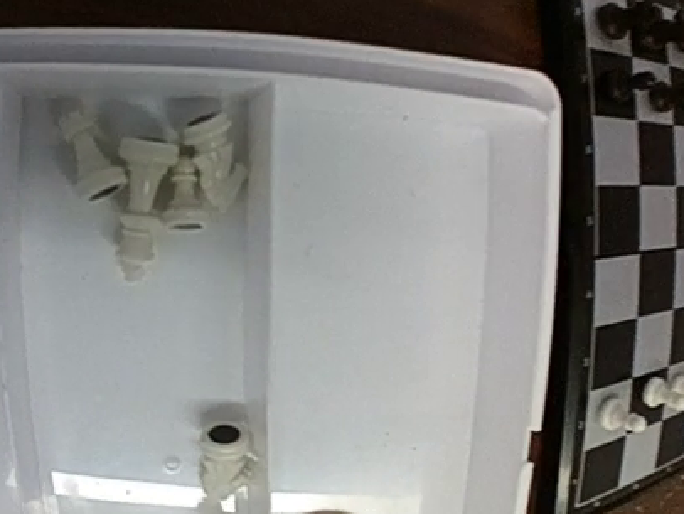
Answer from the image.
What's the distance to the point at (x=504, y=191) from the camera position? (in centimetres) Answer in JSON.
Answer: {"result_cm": 21.9}
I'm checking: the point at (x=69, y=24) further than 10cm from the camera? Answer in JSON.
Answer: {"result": true}
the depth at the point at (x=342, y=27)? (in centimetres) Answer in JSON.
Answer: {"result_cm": 20.4}
